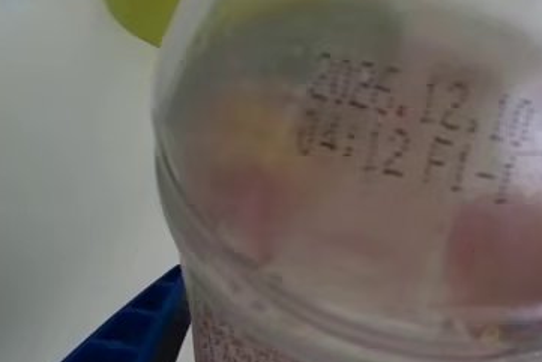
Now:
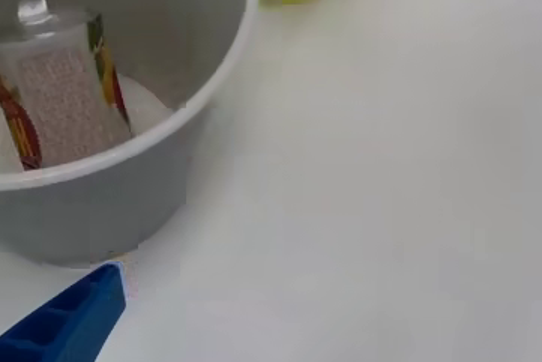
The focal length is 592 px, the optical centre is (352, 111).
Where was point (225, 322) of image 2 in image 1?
out of view
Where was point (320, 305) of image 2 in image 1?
out of view
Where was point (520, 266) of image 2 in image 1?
out of view
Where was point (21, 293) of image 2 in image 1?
out of view
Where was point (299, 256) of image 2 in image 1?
out of view
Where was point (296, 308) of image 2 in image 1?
out of view
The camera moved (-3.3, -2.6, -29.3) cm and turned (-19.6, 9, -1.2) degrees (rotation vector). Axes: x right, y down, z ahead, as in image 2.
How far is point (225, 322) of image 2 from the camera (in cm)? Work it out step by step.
In image 1: out of view, so can't triangulate
Estimated depth ≈ 42.0 cm
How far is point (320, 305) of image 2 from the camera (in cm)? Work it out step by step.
In image 1: out of view, so can't triangulate
Estimated depth ≈ 44.1 cm
